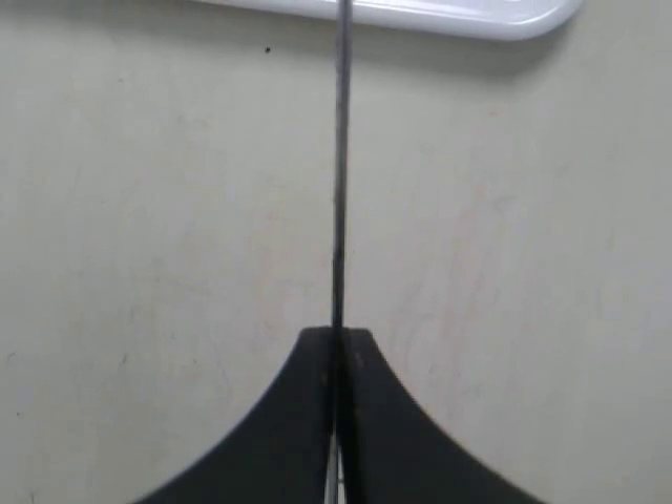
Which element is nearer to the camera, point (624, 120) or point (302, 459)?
point (302, 459)

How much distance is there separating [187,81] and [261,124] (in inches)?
1.29

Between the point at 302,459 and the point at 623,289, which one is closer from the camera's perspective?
the point at 302,459

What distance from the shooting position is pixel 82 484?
0.222 m

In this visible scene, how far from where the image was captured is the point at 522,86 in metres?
0.205

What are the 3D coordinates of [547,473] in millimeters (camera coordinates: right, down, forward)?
(93, 107, 228)

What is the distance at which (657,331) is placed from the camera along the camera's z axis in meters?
0.221

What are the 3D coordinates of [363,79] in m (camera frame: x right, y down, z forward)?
(0.012, -0.059, 0.203)

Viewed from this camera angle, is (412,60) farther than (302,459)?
Yes

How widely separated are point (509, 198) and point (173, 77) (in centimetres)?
14.2

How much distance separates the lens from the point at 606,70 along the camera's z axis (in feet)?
0.674

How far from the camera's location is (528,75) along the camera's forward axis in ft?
0.672

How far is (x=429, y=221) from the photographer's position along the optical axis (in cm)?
21.2

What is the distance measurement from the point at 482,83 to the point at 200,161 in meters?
0.116

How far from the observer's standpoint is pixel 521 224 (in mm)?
213

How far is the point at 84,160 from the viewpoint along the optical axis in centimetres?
20.4

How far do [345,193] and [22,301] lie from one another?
0.138 m

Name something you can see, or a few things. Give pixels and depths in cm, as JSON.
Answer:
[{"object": "tray", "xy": [463, 16], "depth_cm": 19.3}, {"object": "metal skewer", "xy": [339, 158], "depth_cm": 20.7}]
